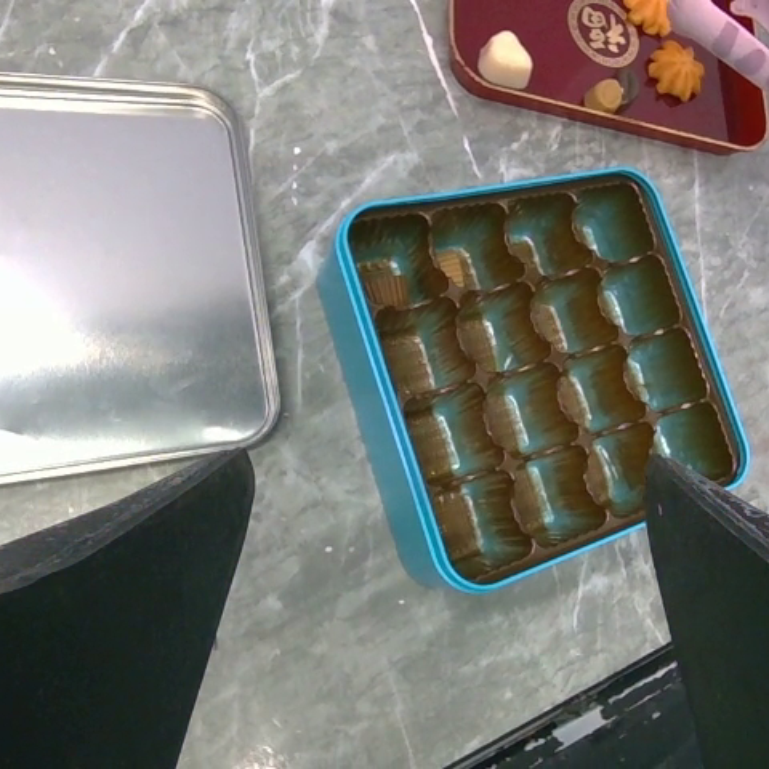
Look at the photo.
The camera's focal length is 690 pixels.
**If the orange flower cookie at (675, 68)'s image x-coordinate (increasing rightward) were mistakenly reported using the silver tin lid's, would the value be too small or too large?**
Too small

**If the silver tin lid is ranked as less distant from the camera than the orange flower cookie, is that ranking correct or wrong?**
Correct

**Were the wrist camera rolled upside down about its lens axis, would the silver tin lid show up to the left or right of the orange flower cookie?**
Right

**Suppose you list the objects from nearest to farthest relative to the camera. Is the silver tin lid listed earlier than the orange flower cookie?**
Yes

